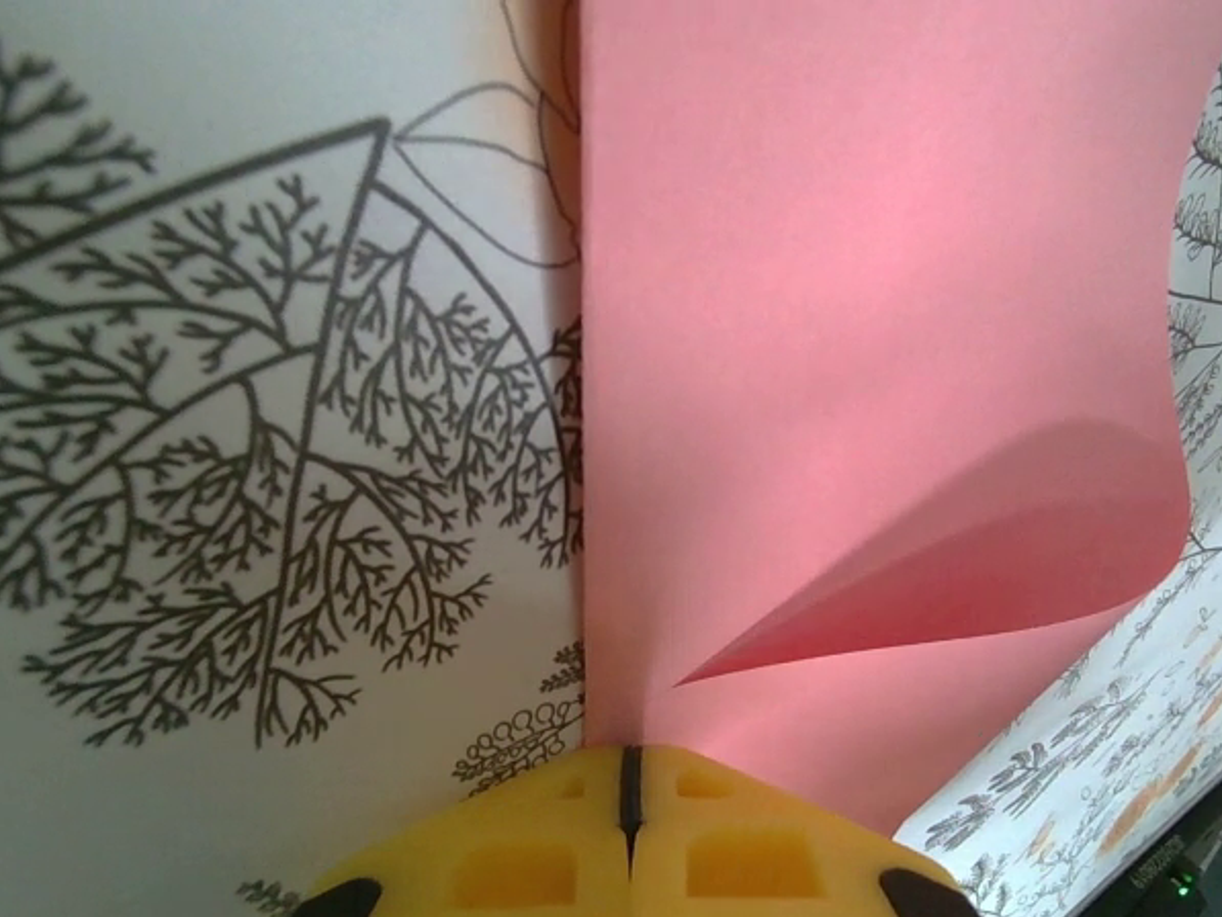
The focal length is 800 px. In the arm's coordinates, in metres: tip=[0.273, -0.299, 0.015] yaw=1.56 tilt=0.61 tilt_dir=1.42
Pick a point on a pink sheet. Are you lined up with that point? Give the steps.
Pink sheet: at (885, 461)
Spot straight below the gripper: (618, 773)
Offset right in the picture ≈ 0.039 m
Offset up in the picture ≈ 0.031 m
Picture right, in the arm's axes = (cos(yaw), sin(yaw)) = (cos(1.56), sin(1.56)) = (0.011, 1.000)
Picture up, in the arm's axes = (-sin(yaw), cos(yaw)) = (-1.000, 0.011)
Move = offset right * picture right + offset up * picture up = 0.039 * (0.011, 1.000) + 0.031 * (-1.000, 0.011) = (-0.031, 0.039) m
New position = tip + move = (0.273, -0.299) + (-0.031, 0.039) = (0.242, -0.260) m
Length of the move = sqrt((-0.031)^2 + 0.039^2) = 0.050 m
Lined up (within 0.02 m)? 0.050 >= 0.02, so no
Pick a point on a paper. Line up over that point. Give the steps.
Paper: at (267, 516)
Spot straight below the gripper: (618, 773)
Offset right in the picture ≈ -0.030 m
Offset up in the picture ≈ 0.048 m
Picture right, in the arm's axes = (cos(yaw), sin(yaw)) = (cos(1.56), sin(1.56)) = (0.011, 1.000)
Picture up, in the arm's axes = (-sin(yaw), cos(yaw)) = (-1.000, 0.011)
Move = offset right * picture right + offset up * picture up = -0.030 * (0.011, 1.000) + 0.048 * (-1.000, 0.011) = (-0.048, -0.029) m
New position = tip + move = (0.273, -0.299) + (-0.048, -0.029) = (0.225, -0.328) m
Length of the move = sqrt((-0.048)^2 + (-0.029)^2) = 0.056 m
Already lined up (within 0.02 m)? 0.056 >= 0.02, so no
